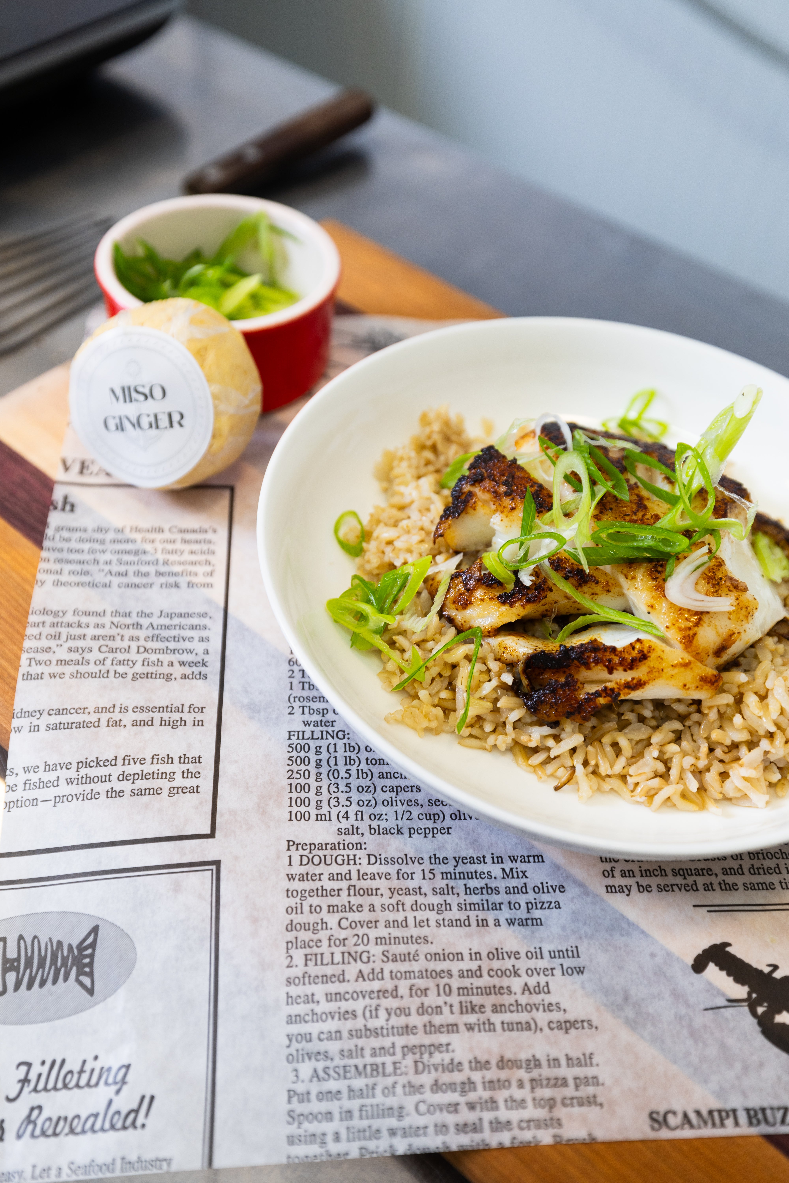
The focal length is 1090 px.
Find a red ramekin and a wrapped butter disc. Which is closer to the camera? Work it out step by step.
Red ramekin: pixel (302, 273), depth ≈ 42.6 cm
Wrapped butter disc: pixel (163, 393), depth ≈ 36.0 cm
Compare the depths: 36.0 < 42.6
Closer to the camera: wrapped butter disc
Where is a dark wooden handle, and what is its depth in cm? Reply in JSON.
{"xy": [280, 147], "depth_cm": 52.1}
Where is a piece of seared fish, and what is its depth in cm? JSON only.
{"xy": [599, 672], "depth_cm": 30.5}
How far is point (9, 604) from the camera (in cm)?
35.2
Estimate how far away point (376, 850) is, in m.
0.31
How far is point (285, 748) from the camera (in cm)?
32.6
